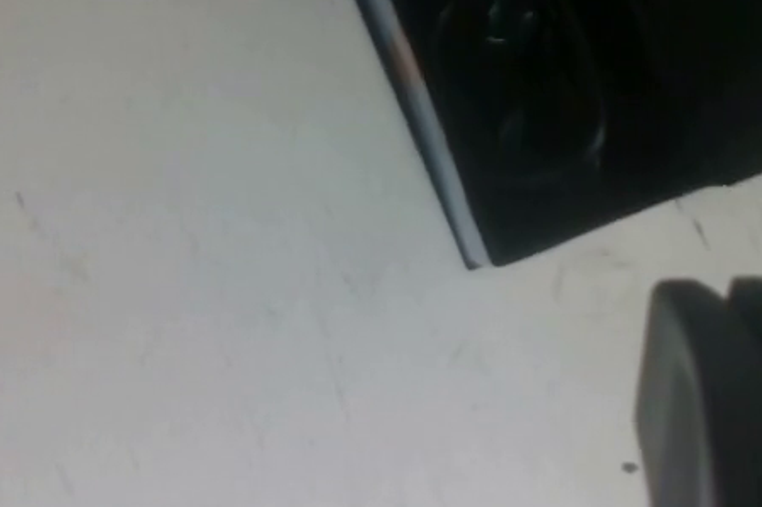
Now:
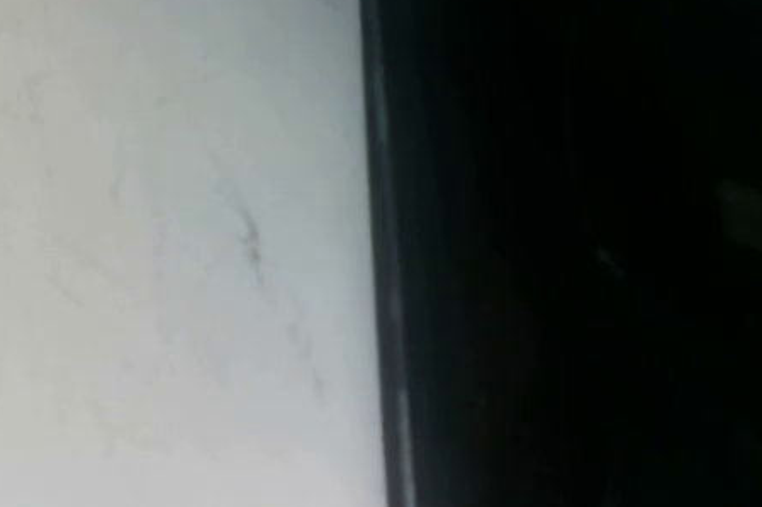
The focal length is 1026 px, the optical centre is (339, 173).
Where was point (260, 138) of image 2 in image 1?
out of view
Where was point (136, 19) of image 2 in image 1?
out of view
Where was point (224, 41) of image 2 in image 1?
out of view
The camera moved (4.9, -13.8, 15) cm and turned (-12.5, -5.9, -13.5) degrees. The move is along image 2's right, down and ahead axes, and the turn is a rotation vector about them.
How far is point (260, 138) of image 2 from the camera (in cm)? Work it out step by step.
Same point in image 1: out of view, so can't triangulate
Depth by eye ≈ 13.0 cm
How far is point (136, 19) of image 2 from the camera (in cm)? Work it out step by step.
Same point in image 1: out of view, so can't triangulate
Depth by eye ≈ 12.9 cm
